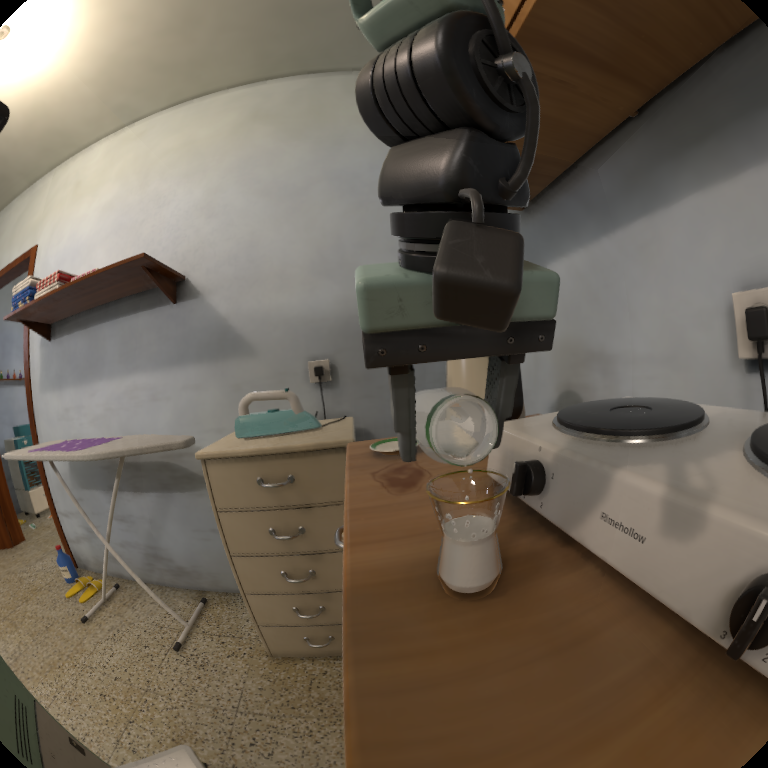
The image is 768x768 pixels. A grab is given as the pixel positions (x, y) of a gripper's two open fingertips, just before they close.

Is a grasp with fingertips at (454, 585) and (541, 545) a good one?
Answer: No

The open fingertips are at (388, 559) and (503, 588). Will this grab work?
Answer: No

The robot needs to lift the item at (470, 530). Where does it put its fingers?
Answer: [[414, 540], [523, 555]]

